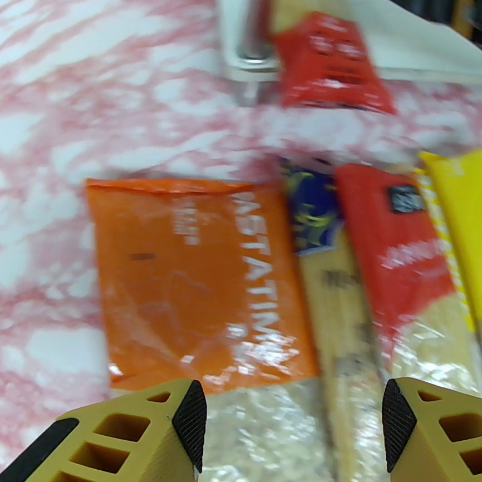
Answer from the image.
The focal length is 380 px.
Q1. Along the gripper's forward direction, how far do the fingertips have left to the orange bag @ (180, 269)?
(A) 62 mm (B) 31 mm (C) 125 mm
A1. (C) 125 mm

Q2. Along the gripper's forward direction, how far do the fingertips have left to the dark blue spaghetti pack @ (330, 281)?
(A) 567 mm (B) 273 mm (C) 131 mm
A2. (C) 131 mm

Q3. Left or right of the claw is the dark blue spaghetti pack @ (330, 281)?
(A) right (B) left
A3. (A) right

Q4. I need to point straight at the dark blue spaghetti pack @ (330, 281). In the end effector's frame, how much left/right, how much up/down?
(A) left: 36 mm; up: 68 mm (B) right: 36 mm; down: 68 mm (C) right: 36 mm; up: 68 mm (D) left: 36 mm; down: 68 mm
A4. (B) right: 36 mm; down: 68 mm

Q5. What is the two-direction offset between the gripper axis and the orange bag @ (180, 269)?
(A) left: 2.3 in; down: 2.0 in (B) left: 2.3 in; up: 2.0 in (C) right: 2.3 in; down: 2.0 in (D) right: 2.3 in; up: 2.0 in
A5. (A) left: 2.3 in; down: 2.0 in

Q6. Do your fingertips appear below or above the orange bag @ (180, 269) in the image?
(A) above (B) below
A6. (B) below

